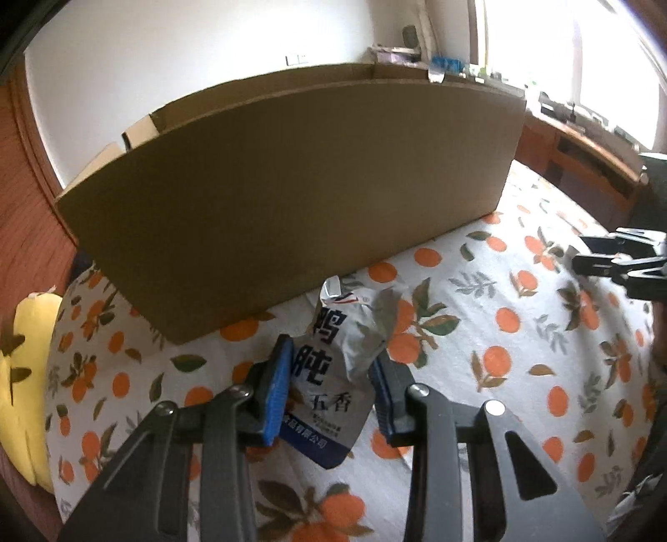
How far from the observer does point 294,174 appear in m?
0.100

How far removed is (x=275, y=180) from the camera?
0.098m

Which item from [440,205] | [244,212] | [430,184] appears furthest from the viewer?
[440,205]

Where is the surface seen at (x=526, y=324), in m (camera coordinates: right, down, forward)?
(0.131, 0.032, 0.133)

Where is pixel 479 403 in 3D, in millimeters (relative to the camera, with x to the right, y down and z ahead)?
(79, 68, 107)

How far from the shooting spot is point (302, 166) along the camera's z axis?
0.099 m

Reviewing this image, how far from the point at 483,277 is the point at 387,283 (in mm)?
74

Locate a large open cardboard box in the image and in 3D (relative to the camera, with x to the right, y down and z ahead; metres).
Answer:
(292, 200), at (-0.017, -0.034, 0.109)

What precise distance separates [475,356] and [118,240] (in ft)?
0.619

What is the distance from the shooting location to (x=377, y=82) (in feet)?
0.266

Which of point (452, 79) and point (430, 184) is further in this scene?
point (452, 79)

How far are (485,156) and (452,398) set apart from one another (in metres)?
0.160

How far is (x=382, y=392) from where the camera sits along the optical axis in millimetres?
79

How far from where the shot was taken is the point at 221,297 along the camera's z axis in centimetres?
13.2

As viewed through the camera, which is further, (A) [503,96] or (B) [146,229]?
(A) [503,96]

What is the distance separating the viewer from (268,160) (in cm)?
9.0

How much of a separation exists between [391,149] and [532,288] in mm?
148

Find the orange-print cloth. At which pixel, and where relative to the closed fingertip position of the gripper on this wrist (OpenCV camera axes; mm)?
(479,334), offset (91, 0, 4)

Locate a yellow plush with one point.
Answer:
(25, 376)

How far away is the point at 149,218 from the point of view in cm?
8.1
